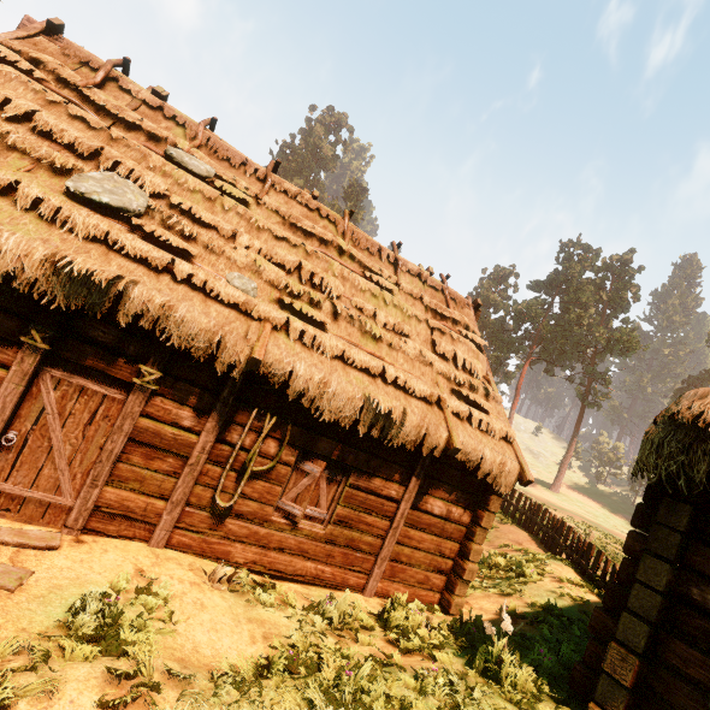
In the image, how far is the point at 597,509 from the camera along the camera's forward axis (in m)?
51.4

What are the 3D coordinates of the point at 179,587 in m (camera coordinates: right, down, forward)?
(-2.36, 3.16, 5.22)

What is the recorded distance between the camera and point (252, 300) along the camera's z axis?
6526 millimetres

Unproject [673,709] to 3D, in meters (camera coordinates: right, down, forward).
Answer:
(3.49, 3.88, 4.01)

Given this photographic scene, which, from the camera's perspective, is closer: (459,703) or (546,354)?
(459,703)

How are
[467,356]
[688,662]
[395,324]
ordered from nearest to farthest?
[688,662] < [395,324] < [467,356]

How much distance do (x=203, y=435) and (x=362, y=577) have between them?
13.6ft

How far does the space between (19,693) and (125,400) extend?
372 cm

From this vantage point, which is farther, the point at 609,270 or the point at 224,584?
the point at 609,270

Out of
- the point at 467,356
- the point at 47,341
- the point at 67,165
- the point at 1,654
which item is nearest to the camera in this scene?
the point at 1,654

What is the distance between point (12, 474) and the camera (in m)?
5.45

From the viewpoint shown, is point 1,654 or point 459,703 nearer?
point 1,654

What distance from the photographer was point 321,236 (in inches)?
369

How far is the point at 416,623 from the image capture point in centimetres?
634

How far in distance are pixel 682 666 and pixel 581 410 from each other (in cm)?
5680

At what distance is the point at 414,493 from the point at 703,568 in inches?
172

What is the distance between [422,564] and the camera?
785 cm

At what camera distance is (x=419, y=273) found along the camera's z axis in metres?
11.7

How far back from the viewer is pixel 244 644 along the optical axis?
15.4 ft

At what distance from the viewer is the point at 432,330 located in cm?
1010

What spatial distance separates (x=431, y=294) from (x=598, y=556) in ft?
28.6

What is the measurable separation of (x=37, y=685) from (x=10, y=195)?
18.8 ft

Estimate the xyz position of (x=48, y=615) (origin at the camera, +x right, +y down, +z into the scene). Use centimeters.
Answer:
(-312, 266, 396)
